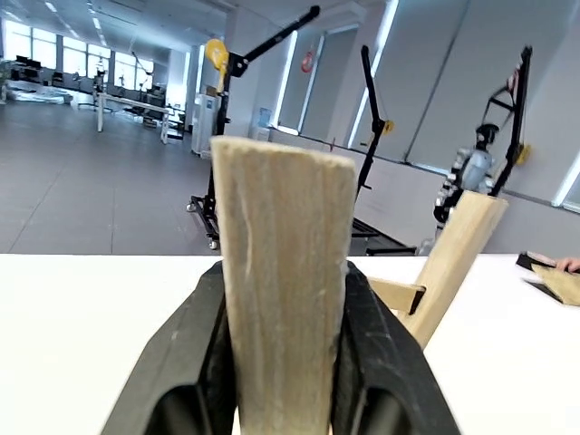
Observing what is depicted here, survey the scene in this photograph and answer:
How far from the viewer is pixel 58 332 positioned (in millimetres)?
274

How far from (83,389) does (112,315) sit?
0.093m

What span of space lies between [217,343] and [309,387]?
2.4cm

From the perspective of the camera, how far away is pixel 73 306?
12.11 inches

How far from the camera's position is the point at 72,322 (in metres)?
0.290

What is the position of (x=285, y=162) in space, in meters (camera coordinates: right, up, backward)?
(-0.001, 0.015, -0.054)

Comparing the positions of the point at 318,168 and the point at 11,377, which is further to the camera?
the point at 11,377

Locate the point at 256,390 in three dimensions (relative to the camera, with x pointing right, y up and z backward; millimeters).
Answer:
(-8, -36, -65)

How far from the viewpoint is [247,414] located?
0.067 meters

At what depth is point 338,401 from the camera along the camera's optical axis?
6.3 centimetres

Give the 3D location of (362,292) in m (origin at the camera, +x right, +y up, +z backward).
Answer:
(0.018, -0.014, -0.069)

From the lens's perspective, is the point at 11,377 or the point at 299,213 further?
the point at 11,377

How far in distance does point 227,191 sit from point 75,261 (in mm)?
430

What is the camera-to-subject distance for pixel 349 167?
0.056 m

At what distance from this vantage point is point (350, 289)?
0.231ft

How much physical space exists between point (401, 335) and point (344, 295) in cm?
1.4

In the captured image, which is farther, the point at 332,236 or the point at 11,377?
the point at 11,377

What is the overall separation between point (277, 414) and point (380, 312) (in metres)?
0.035

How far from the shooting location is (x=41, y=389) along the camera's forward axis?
22.1 centimetres

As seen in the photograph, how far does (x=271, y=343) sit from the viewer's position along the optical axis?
0.062 meters

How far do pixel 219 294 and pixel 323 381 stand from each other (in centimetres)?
3.2
